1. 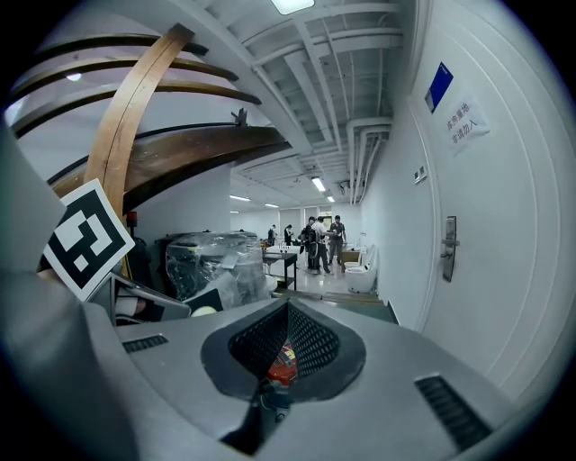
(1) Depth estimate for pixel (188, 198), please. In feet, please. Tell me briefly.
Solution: From where the picture was taken, pixel (188, 198) is about 5.5 ft away.
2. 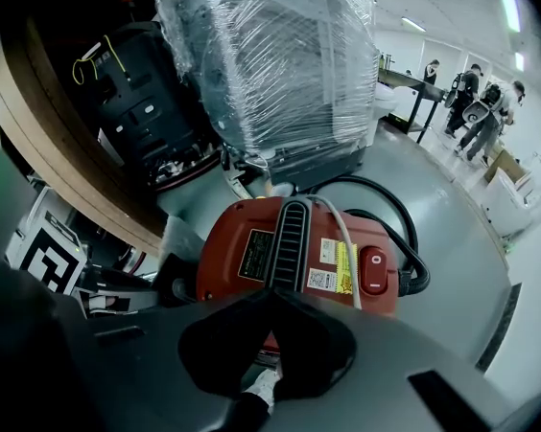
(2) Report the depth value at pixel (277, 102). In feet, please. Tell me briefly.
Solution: Seen from the camera, pixel (277, 102) lies at a depth of 1.2 ft.
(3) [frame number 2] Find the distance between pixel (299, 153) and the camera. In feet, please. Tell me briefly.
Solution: Pixel (299, 153) appears at a camera distance of 1.7 ft.
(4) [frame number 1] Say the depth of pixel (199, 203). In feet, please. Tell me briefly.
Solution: The distance between the lens and pixel (199, 203) is 6.1 ft.
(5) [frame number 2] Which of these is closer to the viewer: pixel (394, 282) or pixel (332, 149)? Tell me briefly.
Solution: Out of pixel (394, 282) and pixel (332, 149), closest to the camera is pixel (394, 282).
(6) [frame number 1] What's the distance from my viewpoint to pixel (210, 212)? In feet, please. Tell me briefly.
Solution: From the lens, pixel (210, 212) is about 6.7 ft away.
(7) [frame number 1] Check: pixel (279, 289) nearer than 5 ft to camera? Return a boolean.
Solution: False
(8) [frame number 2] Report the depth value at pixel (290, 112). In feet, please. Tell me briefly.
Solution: Seen from the camera, pixel (290, 112) lies at a depth of 1.3 ft.
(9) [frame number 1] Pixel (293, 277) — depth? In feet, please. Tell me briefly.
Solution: The camera sees pixel (293, 277) at a depth of 8.8 ft.
